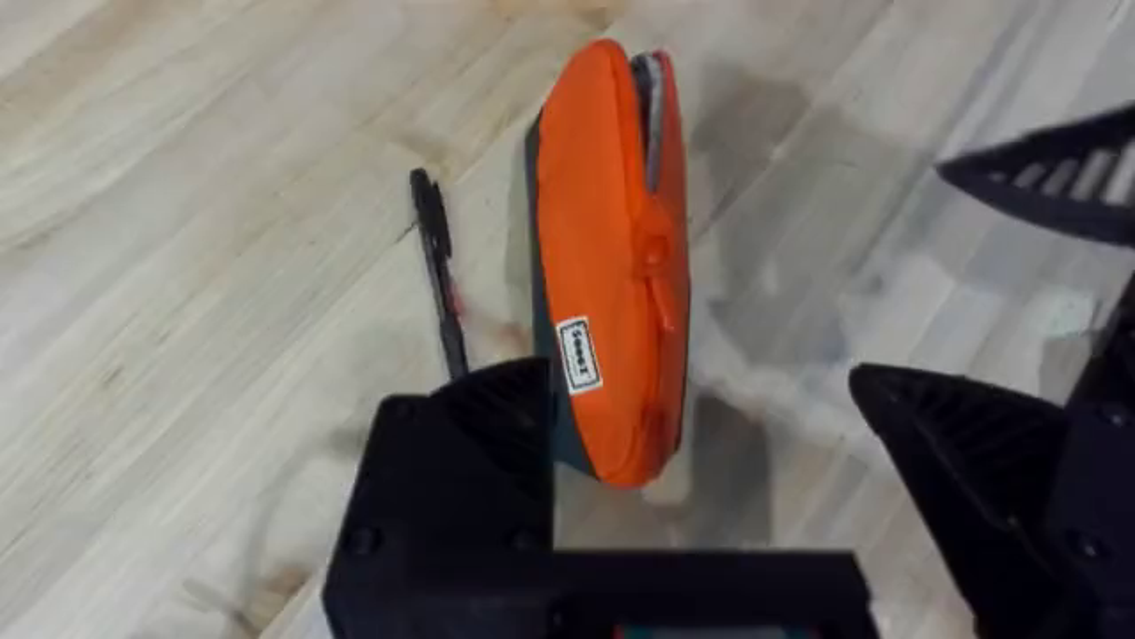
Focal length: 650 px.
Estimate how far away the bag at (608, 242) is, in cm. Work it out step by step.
True size ~ 22.6 cm
Opposite edges: (599, 39), (620, 486)
Size in pixels = sqrt((620 - 599)**2 + (486 - 39)**2) = 447 px
Distance from the camera = focal length * true size / size in pixels = 650 * 22.6 / 447 = 32.9 cm
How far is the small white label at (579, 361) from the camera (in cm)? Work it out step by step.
True size ~ 3.7 cm
Opposite edges: (570, 317), (585, 390)
Size in pixels = sqrt((585 - 570)**2 + (390 - 317)**2) = 75 px
Distance from the camera = focal length * true size / size in pixels = 650 * 3.7 / 75 = 32.1 cm
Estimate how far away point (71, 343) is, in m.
0.335
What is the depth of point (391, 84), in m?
0.397
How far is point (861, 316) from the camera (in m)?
0.403
